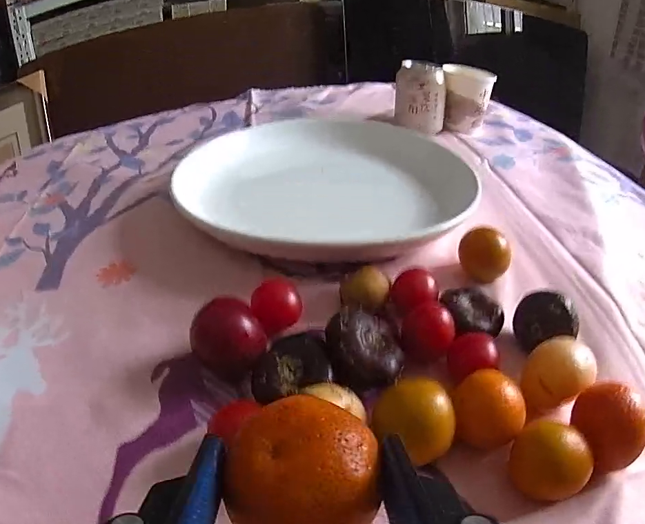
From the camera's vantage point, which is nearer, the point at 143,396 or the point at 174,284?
the point at 143,396

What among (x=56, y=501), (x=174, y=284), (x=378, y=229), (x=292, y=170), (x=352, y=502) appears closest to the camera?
(x=352, y=502)

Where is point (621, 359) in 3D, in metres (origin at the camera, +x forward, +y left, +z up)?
(0.219, -0.194, -0.052)

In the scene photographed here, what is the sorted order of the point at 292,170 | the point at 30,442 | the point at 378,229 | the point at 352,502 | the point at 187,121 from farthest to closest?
1. the point at 187,121
2. the point at 292,170
3. the point at 378,229
4. the point at 30,442
5. the point at 352,502

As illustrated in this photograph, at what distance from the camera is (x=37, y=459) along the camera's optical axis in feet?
0.544

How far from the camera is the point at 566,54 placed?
4.053ft

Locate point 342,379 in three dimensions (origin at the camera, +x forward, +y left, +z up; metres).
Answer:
(0.196, -0.010, -0.055)

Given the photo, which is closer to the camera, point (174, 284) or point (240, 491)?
point (240, 491)

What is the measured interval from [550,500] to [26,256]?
1.378 feet

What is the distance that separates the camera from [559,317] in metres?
0.207

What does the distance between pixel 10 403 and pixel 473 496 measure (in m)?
0.259

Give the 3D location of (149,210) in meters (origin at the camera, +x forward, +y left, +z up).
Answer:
(0.360, 0.154, 0.051)

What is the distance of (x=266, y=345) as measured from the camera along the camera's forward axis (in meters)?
0.212

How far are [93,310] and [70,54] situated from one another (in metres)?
1.090

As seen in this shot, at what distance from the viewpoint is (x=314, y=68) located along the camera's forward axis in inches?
46.33

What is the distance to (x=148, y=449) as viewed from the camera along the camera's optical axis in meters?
0.177

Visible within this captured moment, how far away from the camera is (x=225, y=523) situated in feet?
0.491

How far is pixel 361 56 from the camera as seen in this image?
3.692 feet

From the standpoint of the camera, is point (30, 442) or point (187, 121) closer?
point (30, 442)

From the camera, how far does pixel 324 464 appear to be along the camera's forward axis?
0.313 ft

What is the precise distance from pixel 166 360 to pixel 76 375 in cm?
5.9

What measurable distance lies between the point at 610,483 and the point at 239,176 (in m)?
0.371

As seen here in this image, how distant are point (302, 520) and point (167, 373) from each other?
0.496 feet
